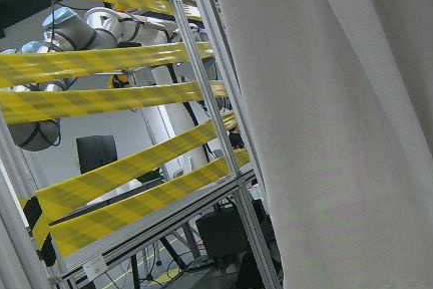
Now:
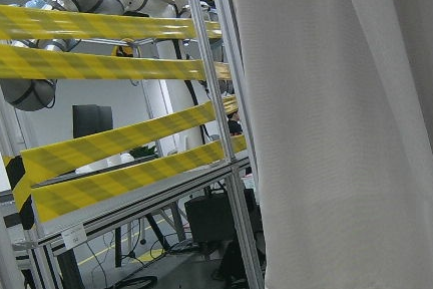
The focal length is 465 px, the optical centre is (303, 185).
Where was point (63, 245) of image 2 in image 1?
[85, 277]
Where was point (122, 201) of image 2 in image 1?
[137, 227]
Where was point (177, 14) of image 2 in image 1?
[169, 39]
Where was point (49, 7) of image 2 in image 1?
[45, 49]
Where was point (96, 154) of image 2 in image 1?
[107, 185]
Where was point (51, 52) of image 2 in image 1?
[53, 93]
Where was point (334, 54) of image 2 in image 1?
[325, 66]
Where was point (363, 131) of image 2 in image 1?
[361, 137]
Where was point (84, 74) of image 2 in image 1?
[87, 110]
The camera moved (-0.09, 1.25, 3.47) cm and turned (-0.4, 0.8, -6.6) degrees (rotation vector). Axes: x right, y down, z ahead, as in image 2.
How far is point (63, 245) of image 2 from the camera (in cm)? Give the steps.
In image 1: (85, 277)
Lens distortion: small
Corrected for the turn = (85, 277) rotated by (0.4, -0.8, 6.6) degrees = (68, 248)
Shift in x = 68 - 63 = 5 px, too small to triangulate
Depth by eye ≈ 124.8 cm
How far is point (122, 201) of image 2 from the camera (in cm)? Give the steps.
In image 1: (137, 227)
Lens distortion: small
Corrected for the turn = (137, 227) rotated by (0.4, -0.8, 6.6) degrees = (126, 204)
Shift in x = 126 - 122 = 4 px, too small to triangulate
Depth by eye ≈ 153.8 cm
